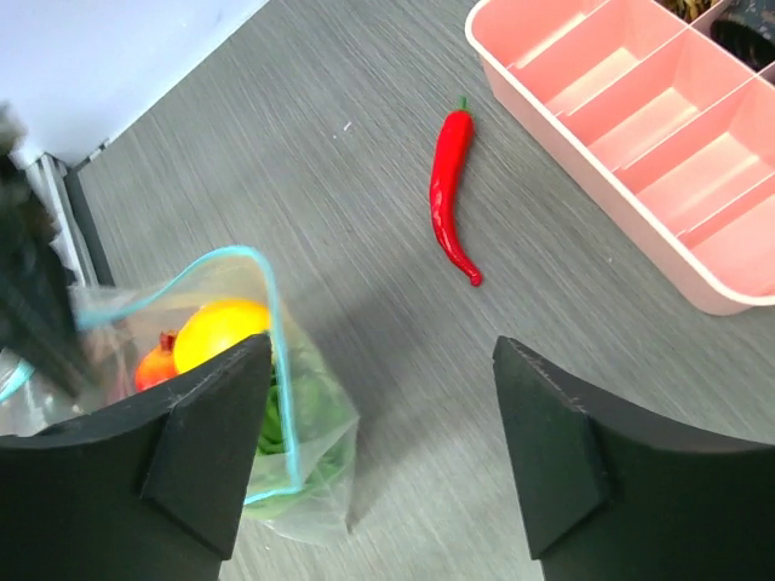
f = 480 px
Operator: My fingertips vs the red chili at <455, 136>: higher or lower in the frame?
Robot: lower
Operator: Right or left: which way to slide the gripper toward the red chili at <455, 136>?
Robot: right
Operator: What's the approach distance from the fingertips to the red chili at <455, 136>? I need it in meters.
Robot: 0.293
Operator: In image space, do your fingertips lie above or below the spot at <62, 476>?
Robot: above
